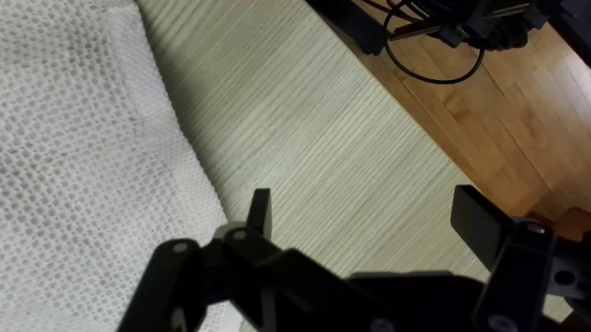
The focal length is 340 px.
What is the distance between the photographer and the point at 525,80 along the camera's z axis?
1.103 meters

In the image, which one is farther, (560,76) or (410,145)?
(560,76)

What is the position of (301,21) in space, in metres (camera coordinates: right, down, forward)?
(0.002, -0.097, 0.231)

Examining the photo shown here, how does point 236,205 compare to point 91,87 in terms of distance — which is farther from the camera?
point 236,205

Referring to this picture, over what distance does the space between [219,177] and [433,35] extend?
275mm

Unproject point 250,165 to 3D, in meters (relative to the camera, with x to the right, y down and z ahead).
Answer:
(-0.036, 0.003, 0.254)

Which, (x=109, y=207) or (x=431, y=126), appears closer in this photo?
(x=109, y=207)

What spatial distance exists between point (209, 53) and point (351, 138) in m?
0.121

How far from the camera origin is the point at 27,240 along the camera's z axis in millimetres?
195

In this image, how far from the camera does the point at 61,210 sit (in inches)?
7.91

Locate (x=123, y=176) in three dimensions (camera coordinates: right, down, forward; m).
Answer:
(-0.107, 0.009, 0.205)

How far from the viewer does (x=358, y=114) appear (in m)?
0.261

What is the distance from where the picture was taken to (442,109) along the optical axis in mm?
1076

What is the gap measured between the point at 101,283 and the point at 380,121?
226mm

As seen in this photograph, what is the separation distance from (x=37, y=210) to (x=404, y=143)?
25.6 centimetres

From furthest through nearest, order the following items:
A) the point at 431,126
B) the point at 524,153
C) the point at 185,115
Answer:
the point at 524,153, the point at 431,126, the point at 185,115

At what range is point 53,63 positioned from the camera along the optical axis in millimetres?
189

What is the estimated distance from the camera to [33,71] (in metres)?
0.186

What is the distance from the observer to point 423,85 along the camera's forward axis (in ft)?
3.399

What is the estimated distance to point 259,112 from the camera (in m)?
0.243

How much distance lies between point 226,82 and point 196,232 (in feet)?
0.339

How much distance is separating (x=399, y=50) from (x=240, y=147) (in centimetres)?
87.5

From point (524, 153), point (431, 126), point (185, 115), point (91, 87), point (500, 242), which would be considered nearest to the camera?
point (500, 242)
